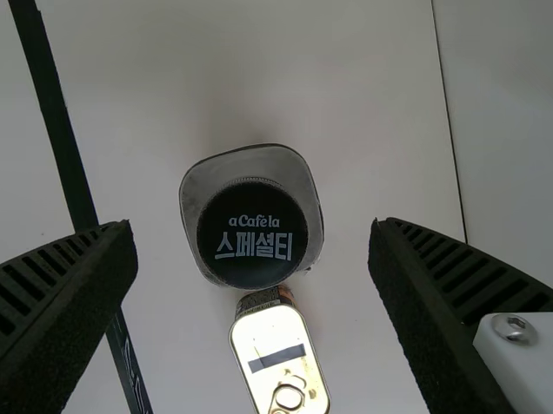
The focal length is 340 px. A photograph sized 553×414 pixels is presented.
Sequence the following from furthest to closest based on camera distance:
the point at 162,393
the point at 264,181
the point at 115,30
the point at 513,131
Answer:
the point at 162,393 → the point at 115,30 → the point at 513,131 → the point at 264,181

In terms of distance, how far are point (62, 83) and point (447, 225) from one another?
0.335m

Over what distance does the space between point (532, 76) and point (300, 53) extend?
15.7 cm

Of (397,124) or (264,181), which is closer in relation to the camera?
(264,181)

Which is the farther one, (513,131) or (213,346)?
(213,346)

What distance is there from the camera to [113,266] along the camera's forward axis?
100mm

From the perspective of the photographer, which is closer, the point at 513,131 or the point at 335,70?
the point at 513,131

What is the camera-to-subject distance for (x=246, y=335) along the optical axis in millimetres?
246

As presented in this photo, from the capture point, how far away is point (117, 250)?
0.342ft

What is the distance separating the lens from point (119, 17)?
25.9 centimetres

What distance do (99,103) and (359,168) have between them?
0.214 meters

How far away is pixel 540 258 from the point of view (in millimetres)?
229

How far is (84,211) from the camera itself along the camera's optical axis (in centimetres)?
27.3

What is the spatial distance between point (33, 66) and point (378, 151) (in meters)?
0.279

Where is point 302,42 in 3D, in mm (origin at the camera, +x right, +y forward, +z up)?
(20, 270, 131)

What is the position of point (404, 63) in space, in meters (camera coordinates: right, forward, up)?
(0.105, 0.277, 0.117)

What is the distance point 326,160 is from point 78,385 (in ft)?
0.932

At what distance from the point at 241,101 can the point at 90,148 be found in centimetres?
12.4

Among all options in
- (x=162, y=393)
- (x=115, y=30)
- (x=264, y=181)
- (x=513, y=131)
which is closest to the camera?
(x=264, y=181)

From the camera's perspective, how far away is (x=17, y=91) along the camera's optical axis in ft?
0.852

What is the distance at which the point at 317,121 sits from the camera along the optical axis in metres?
0.278

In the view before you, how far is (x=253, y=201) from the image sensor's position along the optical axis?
4.63 inches

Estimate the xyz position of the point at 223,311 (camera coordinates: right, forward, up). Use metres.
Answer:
(-0.045, 0.290, -0.089)
